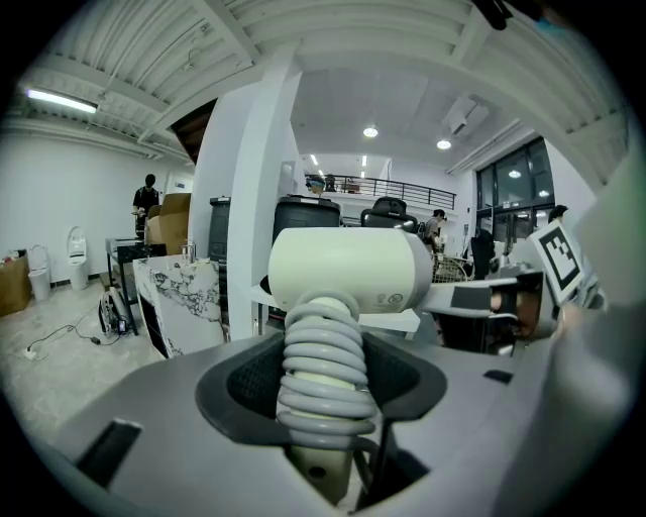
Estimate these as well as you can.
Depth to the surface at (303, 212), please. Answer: 115.6 centimetres
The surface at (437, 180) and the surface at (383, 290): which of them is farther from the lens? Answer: the surface at (437, 180)
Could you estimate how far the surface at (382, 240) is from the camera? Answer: 11.7 centimetres
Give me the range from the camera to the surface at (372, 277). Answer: 11.2 centimetres
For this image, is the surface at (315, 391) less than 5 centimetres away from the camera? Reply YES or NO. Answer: NO
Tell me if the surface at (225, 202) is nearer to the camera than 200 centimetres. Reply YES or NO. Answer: YES
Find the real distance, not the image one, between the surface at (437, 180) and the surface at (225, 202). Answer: 772.6 centimetres
